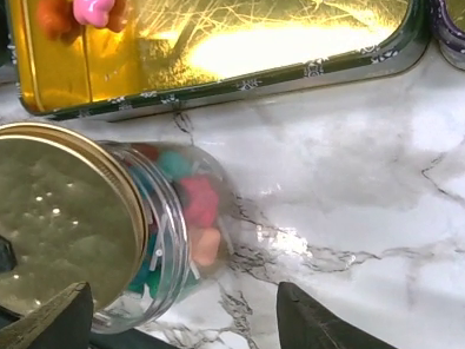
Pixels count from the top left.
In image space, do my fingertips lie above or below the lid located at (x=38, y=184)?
below

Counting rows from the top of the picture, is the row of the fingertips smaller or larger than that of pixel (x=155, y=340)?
smaller

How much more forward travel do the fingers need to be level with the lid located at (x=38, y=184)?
4.1 cm

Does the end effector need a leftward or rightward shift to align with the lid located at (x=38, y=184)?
left

